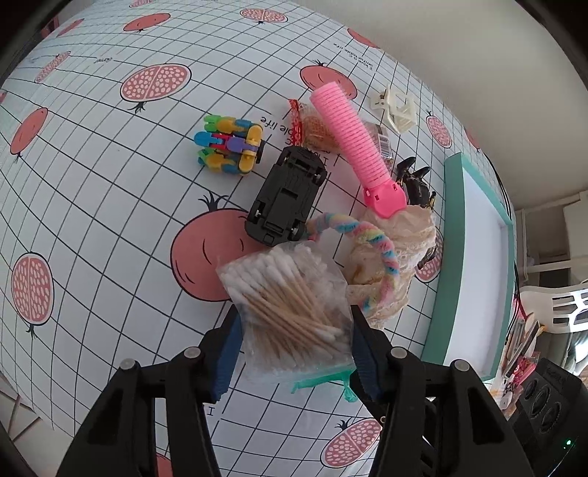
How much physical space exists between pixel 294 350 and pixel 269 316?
0.072ft

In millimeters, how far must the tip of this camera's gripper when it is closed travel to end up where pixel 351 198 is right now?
93

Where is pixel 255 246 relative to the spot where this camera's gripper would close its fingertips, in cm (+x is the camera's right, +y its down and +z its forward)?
(-2.2, -3.8, 0.5)

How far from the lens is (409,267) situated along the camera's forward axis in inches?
4.88

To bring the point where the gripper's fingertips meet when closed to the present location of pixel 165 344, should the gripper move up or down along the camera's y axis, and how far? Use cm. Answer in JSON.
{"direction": "down", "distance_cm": 2.0}

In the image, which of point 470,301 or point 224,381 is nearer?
point 224,381

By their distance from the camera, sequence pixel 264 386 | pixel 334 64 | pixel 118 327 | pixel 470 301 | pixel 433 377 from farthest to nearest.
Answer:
pixel 470 301 > pixel 334 64 > pixel 264 386 > pixel 118 327 > pixel 433 377

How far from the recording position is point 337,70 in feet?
0.60

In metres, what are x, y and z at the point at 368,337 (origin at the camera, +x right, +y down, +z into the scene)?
(0.032, 0.036, 0.087)

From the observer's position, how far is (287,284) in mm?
111

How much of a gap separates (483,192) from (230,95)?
14.17 inches

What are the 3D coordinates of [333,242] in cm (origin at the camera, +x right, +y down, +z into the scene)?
(2.8, -0.7, 15.4)

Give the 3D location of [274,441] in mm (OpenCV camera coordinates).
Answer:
(-14, 140, 123)

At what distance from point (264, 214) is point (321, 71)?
0.597 ft

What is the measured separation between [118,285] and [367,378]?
141mm

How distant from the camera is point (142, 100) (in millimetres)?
117

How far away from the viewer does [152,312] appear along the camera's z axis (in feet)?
0.36

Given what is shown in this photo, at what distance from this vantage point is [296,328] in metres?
0.11

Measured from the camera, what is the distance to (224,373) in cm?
7.5

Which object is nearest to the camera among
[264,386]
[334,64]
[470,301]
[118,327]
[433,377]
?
[433,377]

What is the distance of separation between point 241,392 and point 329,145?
18.2 cm

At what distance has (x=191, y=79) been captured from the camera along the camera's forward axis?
13.2 cm

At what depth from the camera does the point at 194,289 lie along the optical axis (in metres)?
0.12

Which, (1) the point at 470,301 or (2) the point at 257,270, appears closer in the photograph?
(2) the point at 257,270

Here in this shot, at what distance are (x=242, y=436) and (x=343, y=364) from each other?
0.10 m

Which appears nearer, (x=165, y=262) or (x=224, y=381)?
(x=224, y=381)

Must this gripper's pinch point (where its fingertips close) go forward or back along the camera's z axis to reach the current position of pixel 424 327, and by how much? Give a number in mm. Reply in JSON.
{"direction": "forward", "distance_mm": 47}
